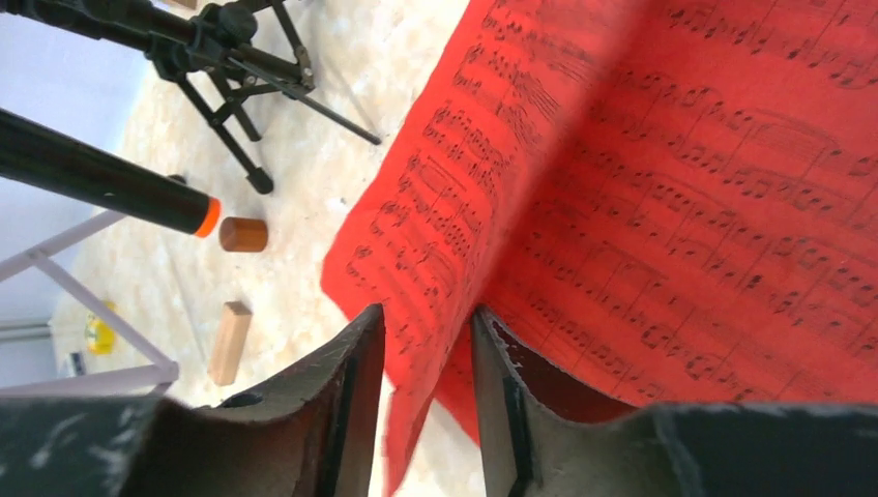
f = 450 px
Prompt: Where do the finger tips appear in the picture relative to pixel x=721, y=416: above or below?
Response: above

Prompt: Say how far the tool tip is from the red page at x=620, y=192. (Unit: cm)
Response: 12.1

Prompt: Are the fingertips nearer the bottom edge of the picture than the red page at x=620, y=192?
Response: yes

